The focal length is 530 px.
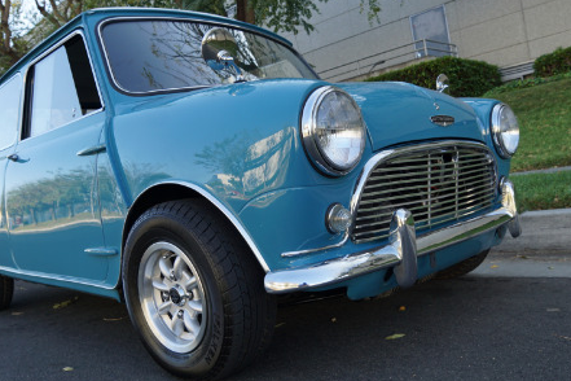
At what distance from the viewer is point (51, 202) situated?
10.3 ft

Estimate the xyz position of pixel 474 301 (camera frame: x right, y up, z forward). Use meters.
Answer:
(1.08, -0.63, 3.03)

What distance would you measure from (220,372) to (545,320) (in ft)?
5.21

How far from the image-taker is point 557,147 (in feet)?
24.8

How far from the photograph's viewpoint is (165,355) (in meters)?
2.41

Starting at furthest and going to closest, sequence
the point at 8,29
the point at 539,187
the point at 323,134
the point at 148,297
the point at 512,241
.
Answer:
the point at 8,29, the point at 539,187, the point at 512,241, the point at 148,297, the point at 323,134

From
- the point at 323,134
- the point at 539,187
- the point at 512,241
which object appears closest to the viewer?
the point at 323,134

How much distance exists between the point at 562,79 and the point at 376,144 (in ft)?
39.6

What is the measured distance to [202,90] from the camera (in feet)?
8.04

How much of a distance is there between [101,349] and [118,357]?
0.24 metres

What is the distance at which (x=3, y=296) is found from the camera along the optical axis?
4.52m

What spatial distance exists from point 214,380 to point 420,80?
13859mm

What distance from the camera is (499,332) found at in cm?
249

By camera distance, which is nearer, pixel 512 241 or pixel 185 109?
pixel 185 109

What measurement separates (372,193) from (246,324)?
28.4 inches

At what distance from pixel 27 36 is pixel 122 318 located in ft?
44.5

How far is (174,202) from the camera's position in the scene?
231 centimetres

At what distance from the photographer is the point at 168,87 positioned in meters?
2.74

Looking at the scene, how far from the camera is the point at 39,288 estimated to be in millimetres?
5764

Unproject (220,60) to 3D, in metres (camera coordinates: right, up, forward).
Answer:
(-0.31, 0.62, 2.53)

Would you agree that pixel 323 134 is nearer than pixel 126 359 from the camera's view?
Yes

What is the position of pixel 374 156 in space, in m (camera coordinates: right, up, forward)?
(0.36, 0.14, 2.16)

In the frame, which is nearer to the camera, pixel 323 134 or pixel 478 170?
pixel 323 134
